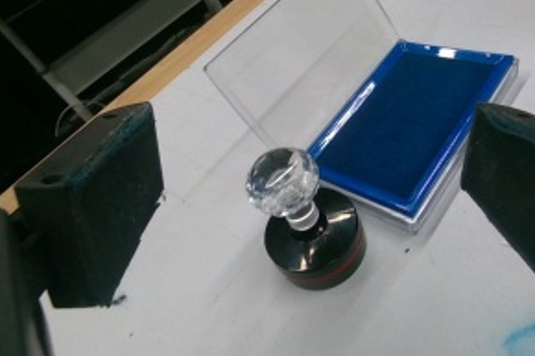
What width must the gripper clear to close on the faceted crystal knob at (281,183)?
Answer: 0.032 m.
